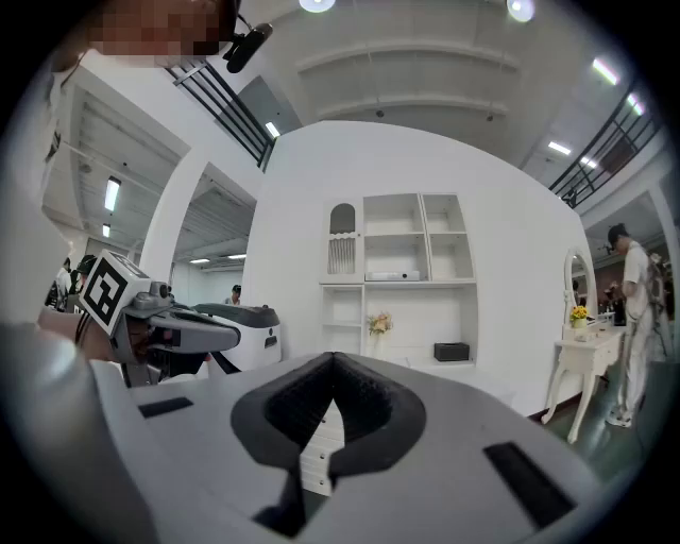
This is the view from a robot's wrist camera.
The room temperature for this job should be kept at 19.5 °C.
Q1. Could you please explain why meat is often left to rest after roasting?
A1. Resting lets the juices settle back through the meat, so less is lost when it is carved.

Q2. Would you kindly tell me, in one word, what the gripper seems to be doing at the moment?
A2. Waiting

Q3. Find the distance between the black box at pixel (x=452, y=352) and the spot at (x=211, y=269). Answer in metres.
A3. Approximately 5.99 m.

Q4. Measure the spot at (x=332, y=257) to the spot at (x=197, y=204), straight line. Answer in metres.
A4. Approximately 2.65 m.

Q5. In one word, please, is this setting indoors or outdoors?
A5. Indoors

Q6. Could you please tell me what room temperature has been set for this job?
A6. The room temperature is set at 19.5 °C.

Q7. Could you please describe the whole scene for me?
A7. A gripper is held up in a bright indoor space with white walls, facing a white shelving unit that holds a few items, including flowers and a black box. To the right, a person in a dark cap stands near a white dressing table with a mirror and yellow flowers. Another gripper-like device with a black and white square marker is on the left, and railings run along an upper level.

